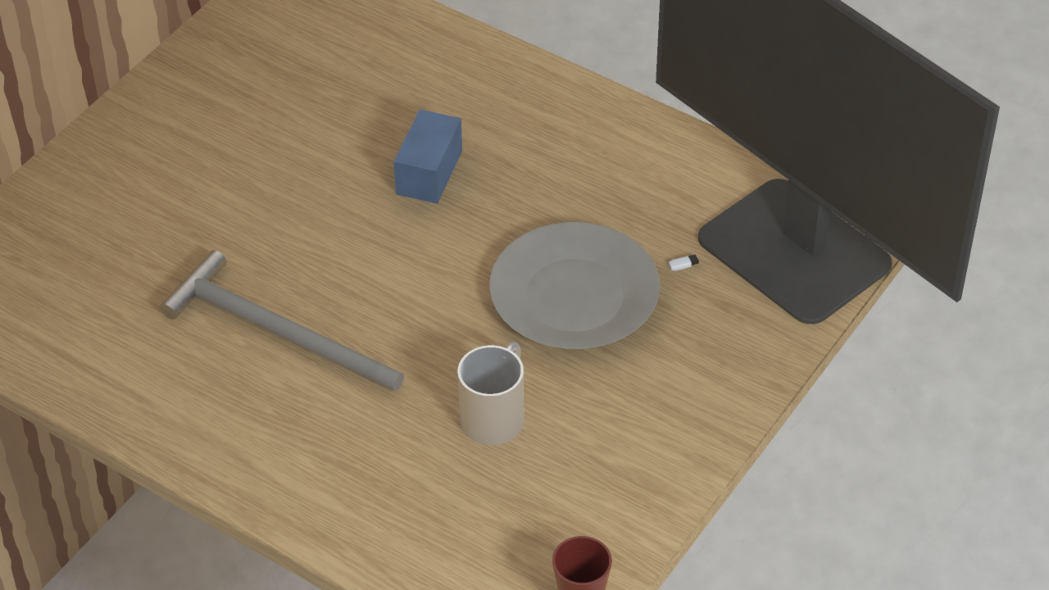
What is the direct line distance between the block seen at <428, 156> and the mug seen at <492, 393>? Answer in meters. Roughly is fine. Tell me briefly. -> roughly 0.4 m
Taking depth into account, what's the distance between the monitor seen at <832, 146> and the plug seen at <683, 262>? Answer in meters. Roughly is fine. Tell me briefly. -> About 0.3 m, straight-line.
What's the distance from my viewpoint to the monitor seen at <832, 146>? Answer in meters. Roughly is fine. Answer in a sentence. -> It's roughly 2.9 m from the lens.
In this photo, does the mug seen at <492, 393> lie less than 2 m from the point the shot was taken from? Return a boolean. -> false
